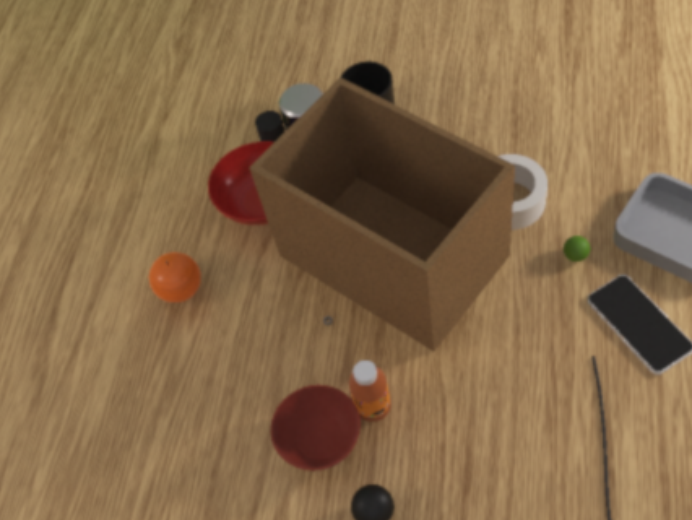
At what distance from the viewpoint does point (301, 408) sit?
4.046 ft

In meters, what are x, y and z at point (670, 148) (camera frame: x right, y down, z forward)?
(0.526, -0.181, 1.421)

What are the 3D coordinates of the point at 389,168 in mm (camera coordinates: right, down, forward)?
(67, -143, 1372)

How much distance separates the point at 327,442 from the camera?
1215 millimetres

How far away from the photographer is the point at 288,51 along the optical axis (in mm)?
1650

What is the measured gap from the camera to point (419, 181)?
133.9cm

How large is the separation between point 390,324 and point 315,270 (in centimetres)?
14.2

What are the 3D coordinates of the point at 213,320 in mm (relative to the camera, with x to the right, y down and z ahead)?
(-202, 93, 1350)

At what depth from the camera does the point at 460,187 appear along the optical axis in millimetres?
1276

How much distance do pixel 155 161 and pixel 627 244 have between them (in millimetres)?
801

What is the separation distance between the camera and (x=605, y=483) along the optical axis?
113.6 cm

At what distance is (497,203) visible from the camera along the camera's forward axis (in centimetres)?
118.4

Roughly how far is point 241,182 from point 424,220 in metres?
0.316

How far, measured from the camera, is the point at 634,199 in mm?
1336

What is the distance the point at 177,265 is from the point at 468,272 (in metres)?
0.435

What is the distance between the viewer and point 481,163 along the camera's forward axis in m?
1.195
